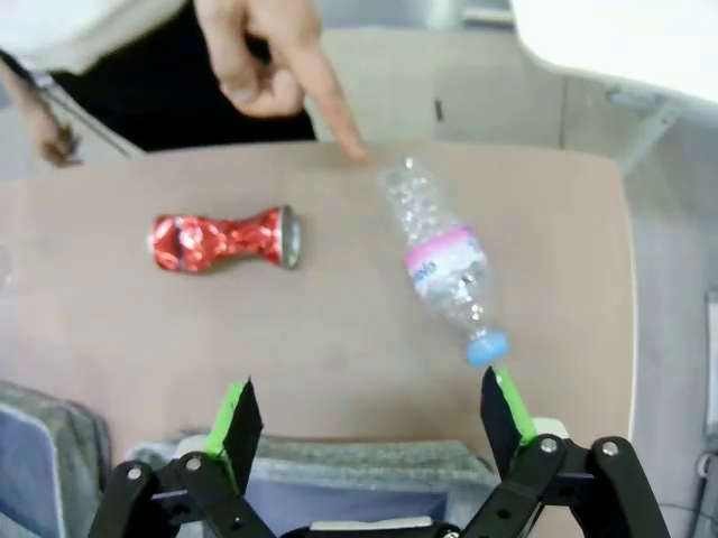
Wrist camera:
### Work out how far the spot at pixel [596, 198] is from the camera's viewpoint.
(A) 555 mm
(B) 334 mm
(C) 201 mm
(B) 334 mm

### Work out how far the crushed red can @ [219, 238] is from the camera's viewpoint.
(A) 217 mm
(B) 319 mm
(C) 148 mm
(B) 319 mm

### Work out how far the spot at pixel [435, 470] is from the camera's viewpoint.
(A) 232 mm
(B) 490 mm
(A) 232 mm

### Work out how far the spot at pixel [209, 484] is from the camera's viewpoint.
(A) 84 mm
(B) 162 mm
(A) 84 mm

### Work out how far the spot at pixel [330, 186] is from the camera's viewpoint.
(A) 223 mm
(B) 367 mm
(B) 367 mm

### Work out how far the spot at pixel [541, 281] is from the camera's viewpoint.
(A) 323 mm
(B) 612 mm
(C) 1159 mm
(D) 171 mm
(A) 323 mm

